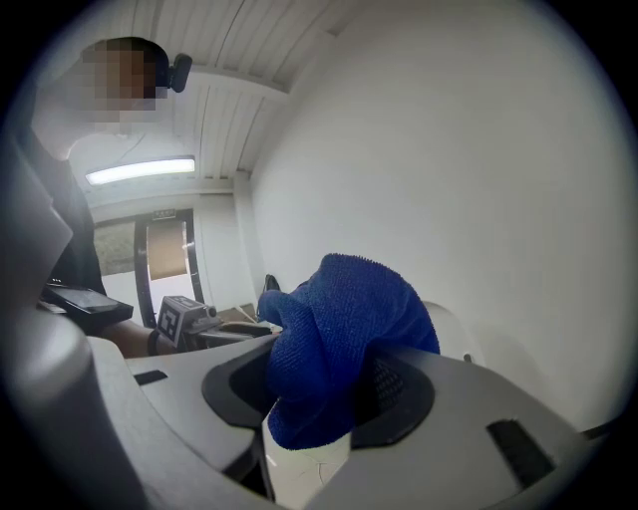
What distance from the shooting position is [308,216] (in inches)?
35.00

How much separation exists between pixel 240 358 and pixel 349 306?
62 mm

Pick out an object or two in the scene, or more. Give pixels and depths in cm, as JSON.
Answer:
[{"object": "cloth", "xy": [339, 334], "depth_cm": 7.4}]

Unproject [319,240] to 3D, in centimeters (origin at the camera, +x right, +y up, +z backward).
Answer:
(-0.3, 7.9, -82.3)

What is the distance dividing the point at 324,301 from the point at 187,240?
91.18 inches

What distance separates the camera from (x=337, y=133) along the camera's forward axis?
656mm

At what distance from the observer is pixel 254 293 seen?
1472mm

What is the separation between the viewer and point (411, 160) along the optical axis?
417 mm

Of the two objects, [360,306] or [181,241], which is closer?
[360,306]

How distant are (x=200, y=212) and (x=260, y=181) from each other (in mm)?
929

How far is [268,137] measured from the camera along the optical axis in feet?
4.42

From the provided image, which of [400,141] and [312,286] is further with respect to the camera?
[400,141]

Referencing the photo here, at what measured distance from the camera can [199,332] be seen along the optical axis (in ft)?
0.63

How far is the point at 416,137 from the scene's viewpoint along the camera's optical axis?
1.269 ft

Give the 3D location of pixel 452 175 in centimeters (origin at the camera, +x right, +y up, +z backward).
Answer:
(38.9, 23.4, -32.8)

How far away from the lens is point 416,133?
0.38 meters

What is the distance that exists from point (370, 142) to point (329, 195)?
31.4cm

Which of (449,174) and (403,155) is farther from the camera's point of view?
(403,155)
